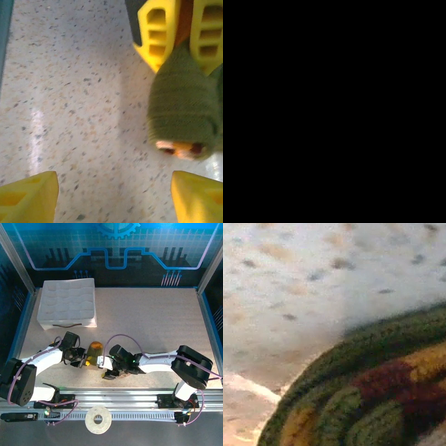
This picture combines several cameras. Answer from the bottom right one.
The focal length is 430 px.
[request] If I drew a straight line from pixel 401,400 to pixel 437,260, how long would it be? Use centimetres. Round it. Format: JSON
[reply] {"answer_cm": 2}
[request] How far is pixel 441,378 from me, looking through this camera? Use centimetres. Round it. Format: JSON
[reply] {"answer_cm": 7}
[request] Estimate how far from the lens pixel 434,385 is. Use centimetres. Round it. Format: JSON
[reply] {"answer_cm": 7}
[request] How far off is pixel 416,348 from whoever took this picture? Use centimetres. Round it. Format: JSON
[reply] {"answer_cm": 7}
